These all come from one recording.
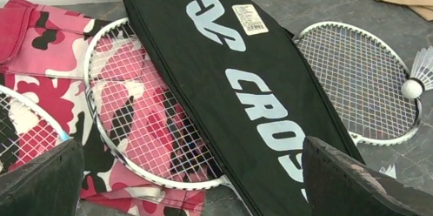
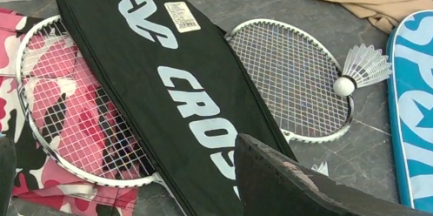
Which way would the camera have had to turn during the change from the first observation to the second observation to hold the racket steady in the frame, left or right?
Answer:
left
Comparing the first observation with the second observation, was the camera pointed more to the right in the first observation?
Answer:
no
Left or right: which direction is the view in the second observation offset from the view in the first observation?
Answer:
right
